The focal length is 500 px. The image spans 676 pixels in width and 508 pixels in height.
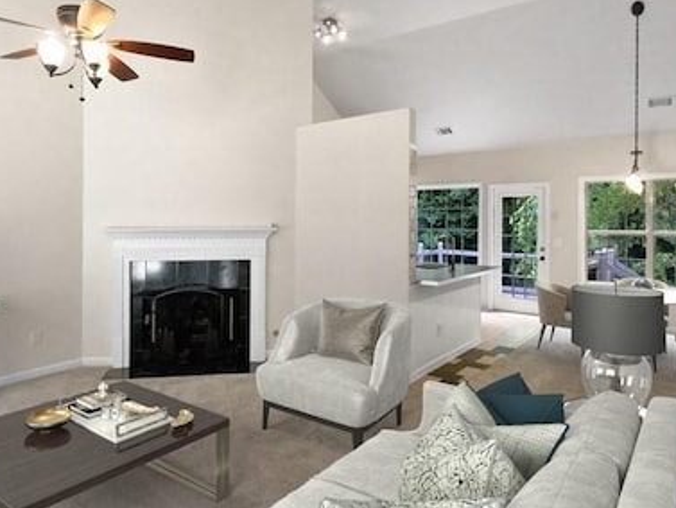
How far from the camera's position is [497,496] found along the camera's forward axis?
1392 mm

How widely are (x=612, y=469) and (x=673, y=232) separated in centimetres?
655

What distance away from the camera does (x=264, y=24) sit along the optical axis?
4702mm

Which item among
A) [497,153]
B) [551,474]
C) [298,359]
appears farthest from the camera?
[497,153]

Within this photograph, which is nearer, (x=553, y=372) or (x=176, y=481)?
(x=176, y=481)

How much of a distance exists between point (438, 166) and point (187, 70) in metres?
4.98

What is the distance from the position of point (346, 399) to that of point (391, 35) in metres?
4.29

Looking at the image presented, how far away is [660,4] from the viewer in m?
4.64

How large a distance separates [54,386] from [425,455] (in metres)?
3.65

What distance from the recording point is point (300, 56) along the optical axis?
479 centimetres

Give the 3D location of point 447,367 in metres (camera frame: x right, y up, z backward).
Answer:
(1.04, -1.06, -4.86)

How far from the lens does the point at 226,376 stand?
4588mm

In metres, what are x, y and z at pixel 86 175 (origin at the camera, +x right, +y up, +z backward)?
(-2.35, 0.75, -4.52)

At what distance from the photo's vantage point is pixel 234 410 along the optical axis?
3713mm

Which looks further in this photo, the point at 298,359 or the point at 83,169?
the point at 83,169

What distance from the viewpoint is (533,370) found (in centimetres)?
484

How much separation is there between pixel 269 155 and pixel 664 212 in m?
5.44

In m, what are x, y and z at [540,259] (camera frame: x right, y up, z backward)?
(3.04, -0.05, -7.60)

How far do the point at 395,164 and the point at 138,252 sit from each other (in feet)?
8.08

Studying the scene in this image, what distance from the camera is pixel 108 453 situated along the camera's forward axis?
7.01 feet

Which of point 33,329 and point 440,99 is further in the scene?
point 440,99

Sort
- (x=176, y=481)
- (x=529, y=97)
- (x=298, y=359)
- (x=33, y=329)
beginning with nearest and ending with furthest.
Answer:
1. (x=176, y=481)
2. (x=298, y=359)
3. (x=33, y=329)
4. (x=529, y=97)

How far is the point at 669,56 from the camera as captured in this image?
5249 millimetres
